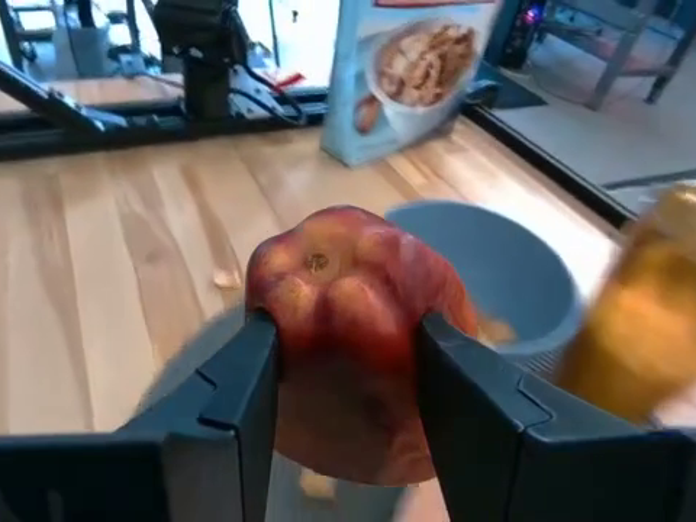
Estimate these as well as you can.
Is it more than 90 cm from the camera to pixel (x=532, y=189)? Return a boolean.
false
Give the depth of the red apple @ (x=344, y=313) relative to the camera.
9.7 cm
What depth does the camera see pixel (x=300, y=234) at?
11.3 cm
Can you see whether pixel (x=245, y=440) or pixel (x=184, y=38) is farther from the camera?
pixel (x=184, y=38)
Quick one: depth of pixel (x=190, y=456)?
4.3 cm
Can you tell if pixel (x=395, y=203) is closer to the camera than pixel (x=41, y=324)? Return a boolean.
false
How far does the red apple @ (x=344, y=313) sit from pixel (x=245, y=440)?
3.8 cm
